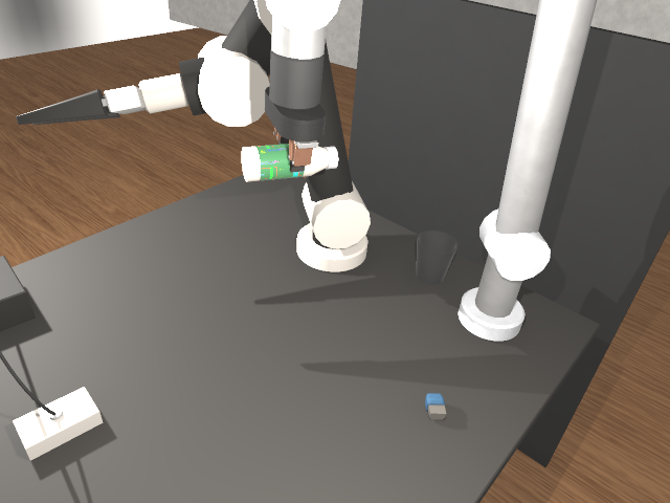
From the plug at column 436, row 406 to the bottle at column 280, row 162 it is 39cm.
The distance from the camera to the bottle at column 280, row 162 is 67cm.
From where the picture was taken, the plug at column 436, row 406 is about 73cm away.
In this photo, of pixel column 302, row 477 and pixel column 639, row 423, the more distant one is pixel column 639, row 423.
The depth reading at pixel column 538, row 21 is 62cm.
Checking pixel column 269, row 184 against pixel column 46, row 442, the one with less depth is pixel column 46, row 442.
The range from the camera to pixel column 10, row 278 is 83cm.
